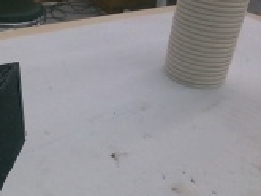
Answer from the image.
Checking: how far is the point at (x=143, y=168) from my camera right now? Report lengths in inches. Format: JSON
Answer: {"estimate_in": 10}
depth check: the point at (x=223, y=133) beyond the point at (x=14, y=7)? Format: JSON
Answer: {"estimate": false}
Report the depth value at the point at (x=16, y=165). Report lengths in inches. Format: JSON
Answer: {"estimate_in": 9}
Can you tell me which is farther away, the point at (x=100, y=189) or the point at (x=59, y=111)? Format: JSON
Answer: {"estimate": "point at (x=59, y=111)"}
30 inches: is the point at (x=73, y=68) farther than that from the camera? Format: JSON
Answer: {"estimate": false}
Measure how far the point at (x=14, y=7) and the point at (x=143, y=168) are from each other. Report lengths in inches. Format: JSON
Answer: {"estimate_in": 44}
